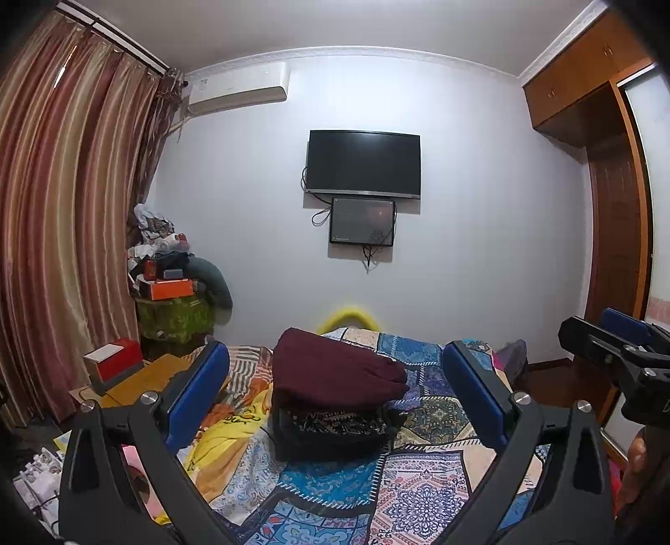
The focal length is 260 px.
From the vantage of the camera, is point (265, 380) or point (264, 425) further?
point (265, 380)

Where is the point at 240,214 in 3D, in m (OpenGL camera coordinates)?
(-0.669, 0.402, -1.692)

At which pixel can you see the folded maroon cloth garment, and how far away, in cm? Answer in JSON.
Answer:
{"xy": [335, 369], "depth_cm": 48.5}

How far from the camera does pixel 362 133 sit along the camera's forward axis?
152.2 cm

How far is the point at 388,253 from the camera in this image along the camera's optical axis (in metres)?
1.665

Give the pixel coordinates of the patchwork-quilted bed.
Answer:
[419, 495]

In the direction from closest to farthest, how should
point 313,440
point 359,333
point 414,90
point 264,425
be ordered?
1. point 313,440
2. point 264,425
3. point 359,333
4. point 414,90

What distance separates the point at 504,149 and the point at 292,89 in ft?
5.502

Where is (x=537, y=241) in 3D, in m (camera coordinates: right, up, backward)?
(1.584, 0.236, -1.562)

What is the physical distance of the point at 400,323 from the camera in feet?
5.628

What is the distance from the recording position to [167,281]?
1278 mm

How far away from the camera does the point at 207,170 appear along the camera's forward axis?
5.469 ft

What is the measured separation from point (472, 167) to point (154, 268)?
2.252 meters

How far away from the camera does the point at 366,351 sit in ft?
1.934

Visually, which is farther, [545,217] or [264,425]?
[545,217]

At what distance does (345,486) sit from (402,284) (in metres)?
1.400

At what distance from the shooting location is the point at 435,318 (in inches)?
66.72

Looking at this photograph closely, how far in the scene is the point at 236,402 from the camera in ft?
2.709

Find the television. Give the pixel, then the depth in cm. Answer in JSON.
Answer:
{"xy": [363, 164], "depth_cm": 154.5}

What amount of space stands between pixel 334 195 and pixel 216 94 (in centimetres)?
121.8
